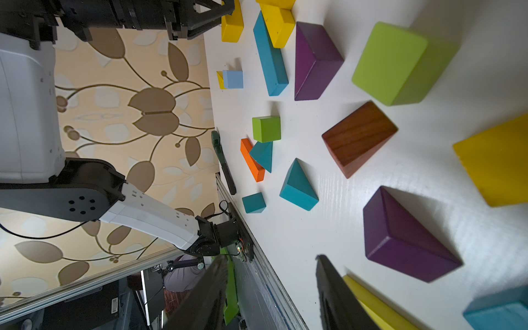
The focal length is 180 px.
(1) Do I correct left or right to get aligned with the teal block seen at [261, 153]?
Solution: My answer: left.
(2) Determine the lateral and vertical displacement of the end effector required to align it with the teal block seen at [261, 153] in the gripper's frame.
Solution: The gripper should go 1.2 centimetres left and 2.7 centimetres down.
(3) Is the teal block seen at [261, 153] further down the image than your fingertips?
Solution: No.
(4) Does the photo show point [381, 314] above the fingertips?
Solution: No.
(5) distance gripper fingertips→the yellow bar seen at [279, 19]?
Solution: Close to 20.7 centimetres.
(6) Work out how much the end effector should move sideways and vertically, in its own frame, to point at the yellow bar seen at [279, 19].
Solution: The in-plane displacement from the gripper axis to the yellow bar seen at [279, 19] amounts to 0.9 centimetres right and 12.4 centimetres up.
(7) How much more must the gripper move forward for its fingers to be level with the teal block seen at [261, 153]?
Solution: About 19.6 centimetres.
